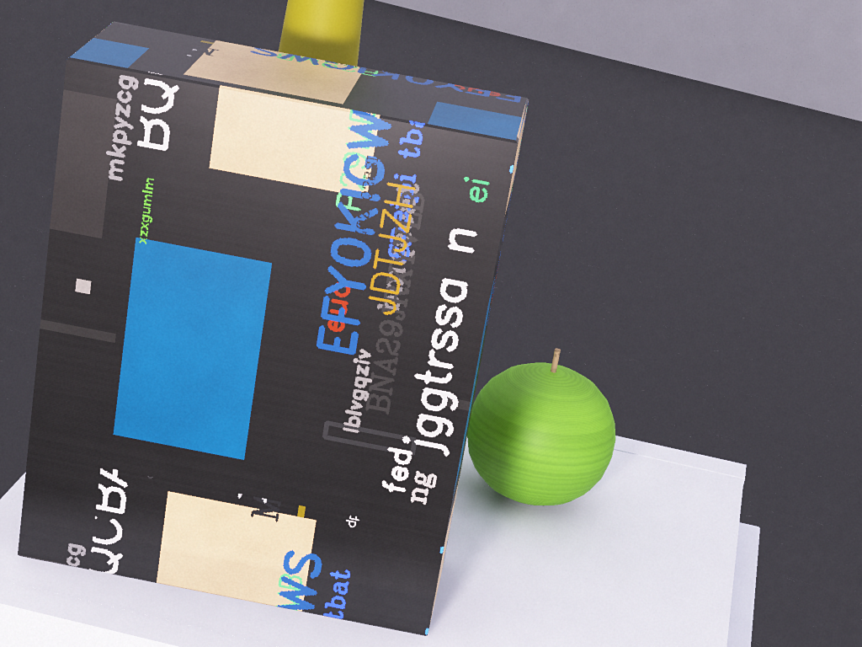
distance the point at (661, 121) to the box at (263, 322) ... 10.8 feet
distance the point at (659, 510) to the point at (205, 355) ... 0.8 feet
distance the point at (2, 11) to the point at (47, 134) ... 2.5 feet
